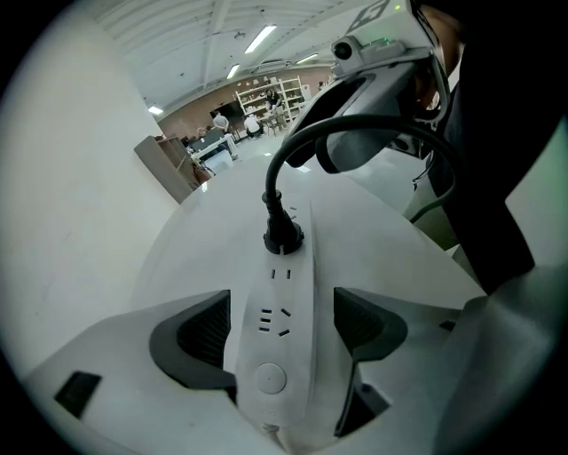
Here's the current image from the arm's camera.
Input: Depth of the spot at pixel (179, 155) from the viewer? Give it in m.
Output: About 0.90 m.
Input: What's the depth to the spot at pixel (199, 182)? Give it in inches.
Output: Roughly 39 in from the viewpoint.
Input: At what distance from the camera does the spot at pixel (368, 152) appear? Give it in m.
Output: Looks like 0.06 m.
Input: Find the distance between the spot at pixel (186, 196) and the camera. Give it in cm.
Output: 81 cm.
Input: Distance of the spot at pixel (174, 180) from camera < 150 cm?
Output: yes
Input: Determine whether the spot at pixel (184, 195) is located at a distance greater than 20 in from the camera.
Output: yes
